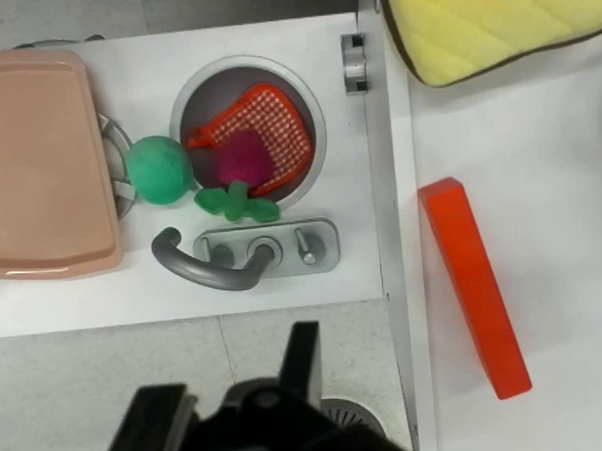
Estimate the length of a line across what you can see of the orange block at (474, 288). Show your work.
Physical size ≈ 1.6 cm
Edge pixels: (457, 295), (495, 281)
Apparent size = √((495 − 457)² + (295 − 281)²) = 40 px
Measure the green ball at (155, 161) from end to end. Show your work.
Physical size ≈ 6.5 cm
Edge pixels: (144, 138), (175, 200)
Apparent size = √((175 − 144)² + (200 − 138)²) = 69 px
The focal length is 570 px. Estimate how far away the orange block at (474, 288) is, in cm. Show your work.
Depth = focal length × physical size / apparent size = 570 × 1.6 / 40 = 22.8 cm
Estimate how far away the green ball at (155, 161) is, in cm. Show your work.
Depth = focal length × physical size / apparent size = 570 × 6.5 / 69 = 53.7 cm
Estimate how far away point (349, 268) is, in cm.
63.9
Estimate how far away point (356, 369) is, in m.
1.164
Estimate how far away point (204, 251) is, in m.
0.567
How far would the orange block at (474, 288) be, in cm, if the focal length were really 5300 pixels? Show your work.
Depth = focal length × physical size / apparent size = 5300 × 1.6 / 40 = 212.0 cm
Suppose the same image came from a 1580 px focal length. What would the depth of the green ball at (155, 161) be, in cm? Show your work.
Depth = focal length × physical size / apparent size = 1580 × 6.5 / 69 = 148.8 cm
